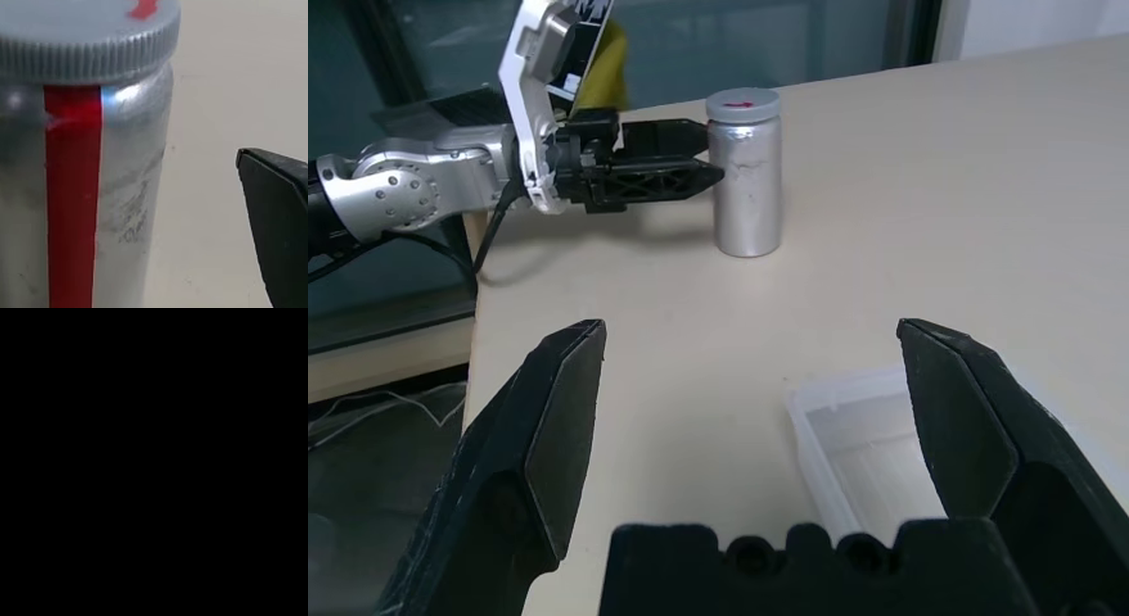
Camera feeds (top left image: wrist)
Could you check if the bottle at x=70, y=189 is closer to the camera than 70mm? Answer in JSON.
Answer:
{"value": false}
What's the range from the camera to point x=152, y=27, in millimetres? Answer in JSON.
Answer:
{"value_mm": 100}
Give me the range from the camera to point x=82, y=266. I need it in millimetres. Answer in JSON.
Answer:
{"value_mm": 126}
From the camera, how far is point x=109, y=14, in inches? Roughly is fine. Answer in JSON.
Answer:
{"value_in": 4}
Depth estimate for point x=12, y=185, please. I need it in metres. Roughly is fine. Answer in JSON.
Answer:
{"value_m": 0.11}
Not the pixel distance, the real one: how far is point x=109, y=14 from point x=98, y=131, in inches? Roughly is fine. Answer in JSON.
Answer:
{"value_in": 1}
